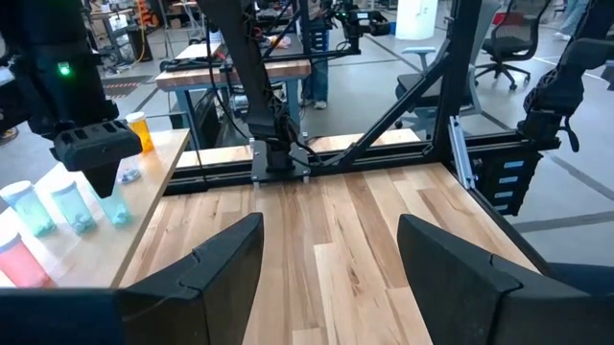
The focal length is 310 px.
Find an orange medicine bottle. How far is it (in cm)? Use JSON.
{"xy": [135, 118], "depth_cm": 48.9}
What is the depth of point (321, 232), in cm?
53.6
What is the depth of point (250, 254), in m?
0.086
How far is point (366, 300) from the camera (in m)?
0.421
